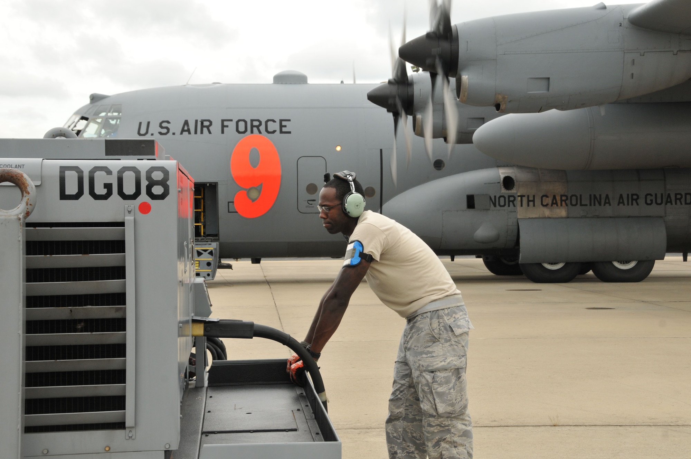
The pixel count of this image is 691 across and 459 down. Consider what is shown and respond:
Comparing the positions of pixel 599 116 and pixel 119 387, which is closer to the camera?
pixel 119 387

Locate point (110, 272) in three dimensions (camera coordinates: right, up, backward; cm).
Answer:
(-84, -15, -232)

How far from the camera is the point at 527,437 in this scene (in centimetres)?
440

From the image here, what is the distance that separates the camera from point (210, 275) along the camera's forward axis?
13.4 metres

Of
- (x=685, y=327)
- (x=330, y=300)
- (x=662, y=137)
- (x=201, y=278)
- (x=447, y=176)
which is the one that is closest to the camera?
(x=330, y=300)

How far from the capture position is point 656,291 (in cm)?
1281

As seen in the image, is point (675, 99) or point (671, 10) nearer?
point (671, 10)

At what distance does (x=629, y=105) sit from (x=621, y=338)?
6.27 m

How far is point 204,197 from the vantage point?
14.1 metres

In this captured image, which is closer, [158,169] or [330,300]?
[158,169]

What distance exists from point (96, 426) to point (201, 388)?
3.83ft

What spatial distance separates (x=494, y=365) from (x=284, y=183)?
8288 mm

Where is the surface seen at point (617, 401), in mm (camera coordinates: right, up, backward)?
(2201, -1389, -5219)

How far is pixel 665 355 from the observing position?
271 inches

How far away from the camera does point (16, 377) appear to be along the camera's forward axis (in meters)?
2.09

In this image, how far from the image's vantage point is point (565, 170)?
14047mm

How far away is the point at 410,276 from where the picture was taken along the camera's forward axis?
11.3 ft

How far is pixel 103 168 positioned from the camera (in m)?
2.32

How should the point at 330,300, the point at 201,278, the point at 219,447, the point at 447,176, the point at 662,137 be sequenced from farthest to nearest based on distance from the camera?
the point at 447,176 → the point at 662,137 → the point at 201,278 → the point at 330,300 → the point at 219,447

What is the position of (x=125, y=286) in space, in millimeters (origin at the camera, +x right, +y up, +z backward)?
(-772, -199, -2271)

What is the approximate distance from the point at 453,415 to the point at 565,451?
51.6 inches

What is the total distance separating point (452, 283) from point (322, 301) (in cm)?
75

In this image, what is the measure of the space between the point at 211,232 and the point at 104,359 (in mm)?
11958
